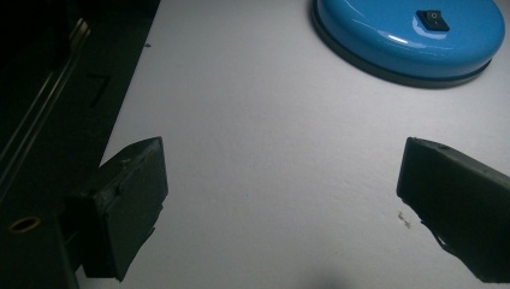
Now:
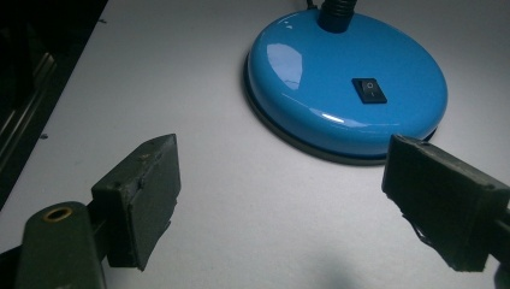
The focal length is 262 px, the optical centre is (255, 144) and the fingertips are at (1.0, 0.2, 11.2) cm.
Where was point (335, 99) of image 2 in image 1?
[401, 24]
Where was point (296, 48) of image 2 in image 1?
out of view
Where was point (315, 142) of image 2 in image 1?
[380, 63]
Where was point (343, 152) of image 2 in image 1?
[405, 73]
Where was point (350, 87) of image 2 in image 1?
[415, 15]
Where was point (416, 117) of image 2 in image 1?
[475, 44]
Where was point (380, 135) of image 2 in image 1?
[440, 57]
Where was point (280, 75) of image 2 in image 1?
[351, 4]
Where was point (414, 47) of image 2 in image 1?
out of view
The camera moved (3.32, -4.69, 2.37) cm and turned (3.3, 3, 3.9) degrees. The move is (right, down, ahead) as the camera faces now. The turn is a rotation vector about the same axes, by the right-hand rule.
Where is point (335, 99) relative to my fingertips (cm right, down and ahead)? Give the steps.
Match in image 1: (401, 24)
Lens distortion: small
Corrected for the turn = (401, 24) rotated by (-3.3, -3, -3.9) degrees = (373, 36)
Parallax in y = 36 - 99 = -63 px
Pixels from centre = 36 - 144 = -108 px
Depth = (focal length * move down - pixels from centre * move ahead) / parallax = (262 * (-4.69) - (-108) * 2.37) / (-63) = (-1228.78 - (-255.96)) / (-63) = -972.82 / (-63) = 15.4 cm
Right of the camera = (x - centre x) * depth / focal length = (335 - 255) * 15.4 / 262 = 4.7 cm
Down from the camera = (y - centre y) * depth / focal length = (99 - 144) * 15.4 / 262 = -2.6 cm
From the fingertips = (right, down, depth) - fingertips = (4.7, -2.6, 15.4) - (1.0, 0.2, 11.2) = (3.7, -2.8, 4.2) cm
Between the fingers? no
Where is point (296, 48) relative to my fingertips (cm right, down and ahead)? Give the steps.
Match in image 1: out of view, so can't triangulate
Depth by eye ~ 17.8 cm
Right of the camera = (x - centre x) * depth / focal length = (296 - 255) * 17.8 / 262 = 2.8 cm
Down from the camera = (y - centre y) * depth / focal length = (48 - 144) * 17.8 / 262 = -6.5 cm
From the fingertips = (right, down, depth) - fingertips = (2.8, -6.5, 17.8) - (1.0, 0.2, 11.2) = (1.8, -6.7, 6.6) cm
Between the fingers? no
